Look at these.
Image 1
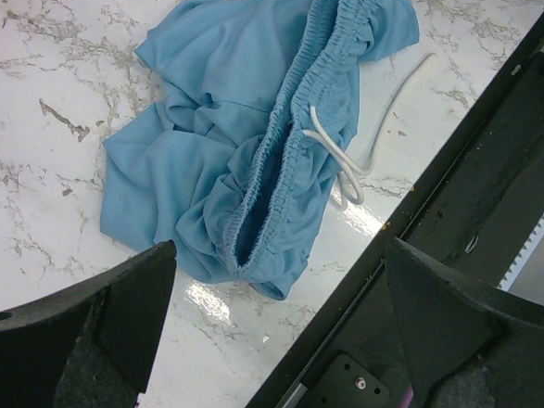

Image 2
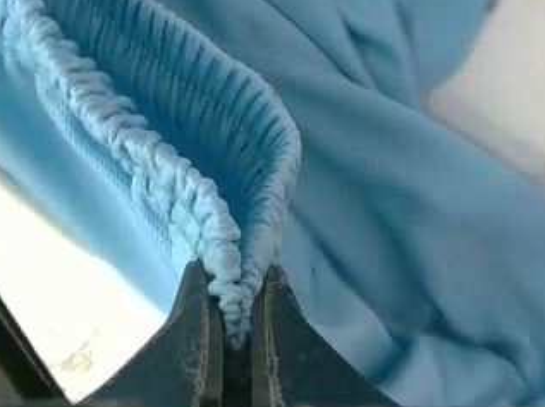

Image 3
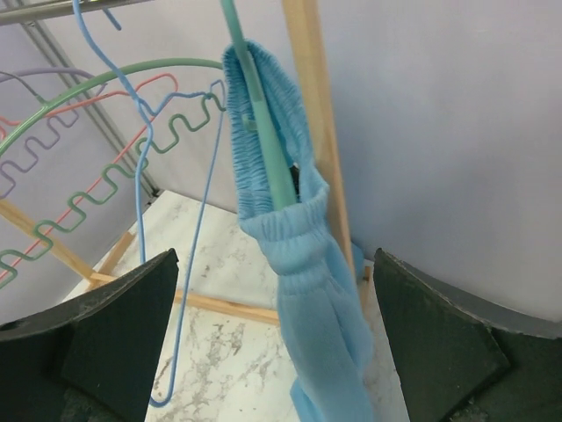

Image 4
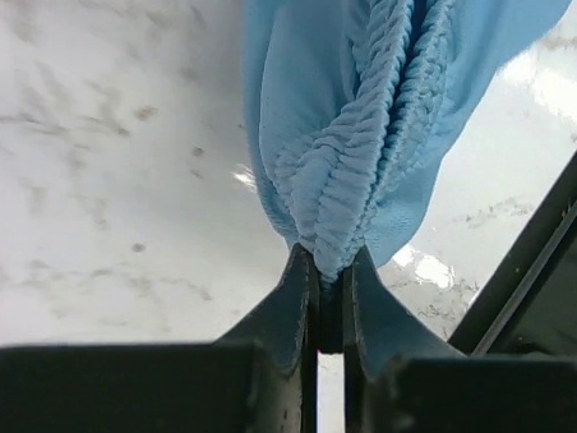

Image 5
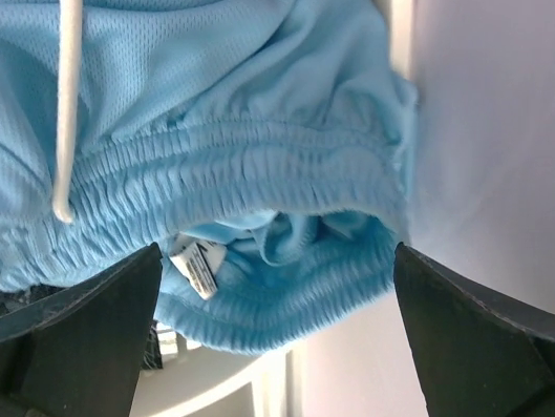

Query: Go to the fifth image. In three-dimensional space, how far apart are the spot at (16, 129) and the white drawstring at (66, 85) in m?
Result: 0.020 m
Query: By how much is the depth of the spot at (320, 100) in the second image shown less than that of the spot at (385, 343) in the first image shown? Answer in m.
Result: 0.137 m
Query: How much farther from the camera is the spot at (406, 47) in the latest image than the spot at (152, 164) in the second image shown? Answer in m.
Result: 0.031 m
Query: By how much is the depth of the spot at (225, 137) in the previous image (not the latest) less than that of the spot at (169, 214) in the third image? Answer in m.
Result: 0.624 m
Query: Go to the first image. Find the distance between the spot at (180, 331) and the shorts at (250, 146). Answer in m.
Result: 0.199 m
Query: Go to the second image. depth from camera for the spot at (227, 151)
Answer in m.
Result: 0.174 m
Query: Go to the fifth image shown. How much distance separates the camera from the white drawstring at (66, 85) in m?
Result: 0.126 m
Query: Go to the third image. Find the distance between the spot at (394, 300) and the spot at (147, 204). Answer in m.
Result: 0.964 m
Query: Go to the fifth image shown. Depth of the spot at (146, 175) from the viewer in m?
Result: 0.165 m
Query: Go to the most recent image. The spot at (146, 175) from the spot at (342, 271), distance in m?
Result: 0.101 m
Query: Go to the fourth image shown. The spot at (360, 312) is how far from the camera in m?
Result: 0.092 m
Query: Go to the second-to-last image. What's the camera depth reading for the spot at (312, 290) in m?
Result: 0.107 m
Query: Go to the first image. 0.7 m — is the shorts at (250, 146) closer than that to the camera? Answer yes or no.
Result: Yes
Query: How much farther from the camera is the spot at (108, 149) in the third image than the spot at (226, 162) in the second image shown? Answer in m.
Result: 0.690 m
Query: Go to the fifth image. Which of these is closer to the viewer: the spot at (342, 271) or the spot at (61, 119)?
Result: The spot at (61, 119)
